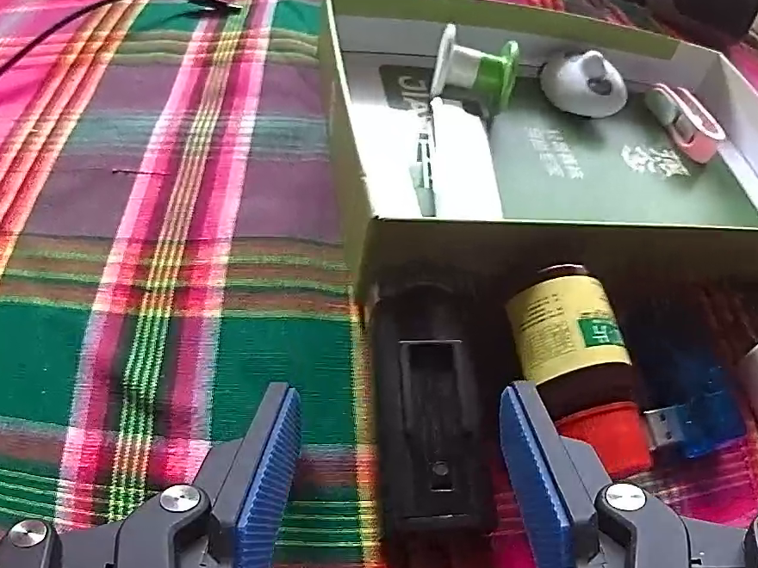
If the robot picked up the black holder @ (431, 421), it would carry it to the brown bottle by moving it to the right in the frame.
Carrying the green box @ (605, 247) to the black holder @ (431, 421) means a horizontal move to the left in the frame.
The black holder @ (431, 421) is the target; the vertical direction the green box @ (605, 247) needs to travel in the image is down.
Toward the blue case @ (692, 398), the green box @ (605, 247) must move in the image in this vertical direction: down.
The side of the image the black holder @ (431, 421) must move toward to reach the blue case @ (692, 398) is the right.
Considering only the image's vertical axis, the way the green box @ (605, 247) lies from the brown bottle is up.
